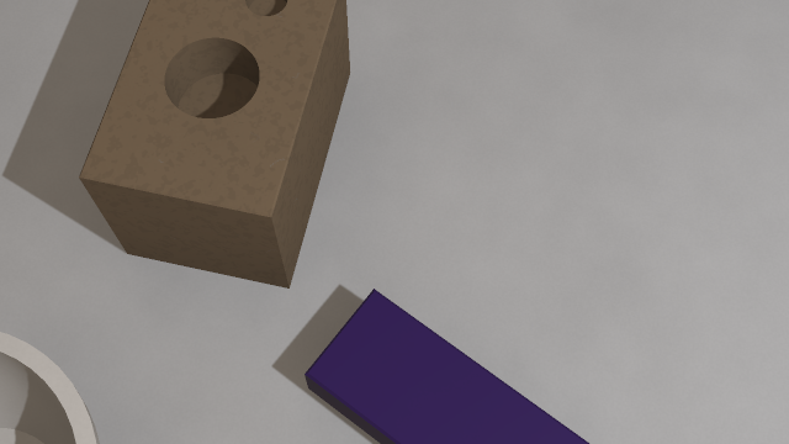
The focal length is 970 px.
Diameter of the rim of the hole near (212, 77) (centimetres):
2.7
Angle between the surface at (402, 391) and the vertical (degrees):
90
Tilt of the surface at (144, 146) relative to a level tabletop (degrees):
0
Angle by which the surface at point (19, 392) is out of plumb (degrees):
21
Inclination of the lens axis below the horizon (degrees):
66
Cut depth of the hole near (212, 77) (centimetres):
1.9
